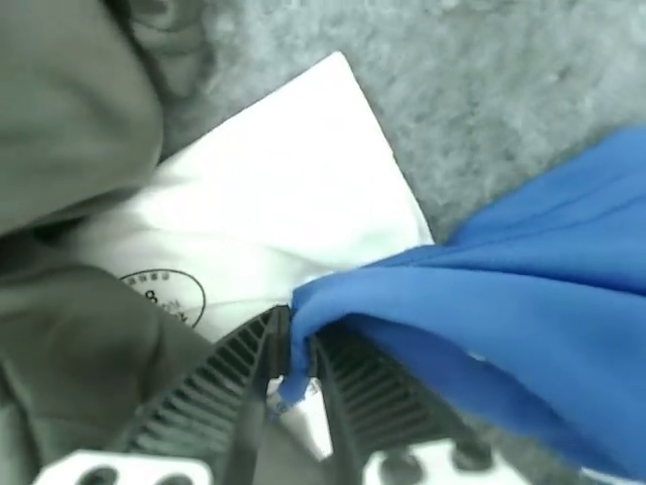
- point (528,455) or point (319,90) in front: point (319,90)
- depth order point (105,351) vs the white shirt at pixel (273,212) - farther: the white shirt at pixel (273,212)
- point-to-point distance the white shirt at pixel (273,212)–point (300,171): 1.3 cm
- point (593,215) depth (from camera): 11.8 cm
